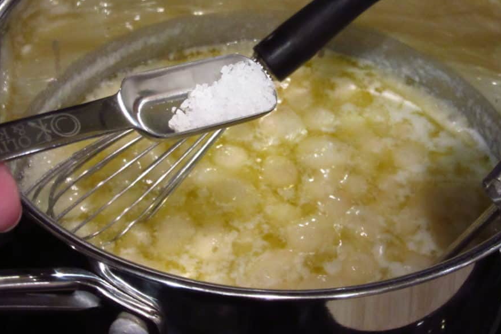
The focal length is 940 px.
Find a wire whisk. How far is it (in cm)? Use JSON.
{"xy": [118, 182], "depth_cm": 35.9}
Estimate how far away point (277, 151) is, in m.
0.376
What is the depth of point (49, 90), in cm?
38.4
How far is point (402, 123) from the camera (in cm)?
39.2
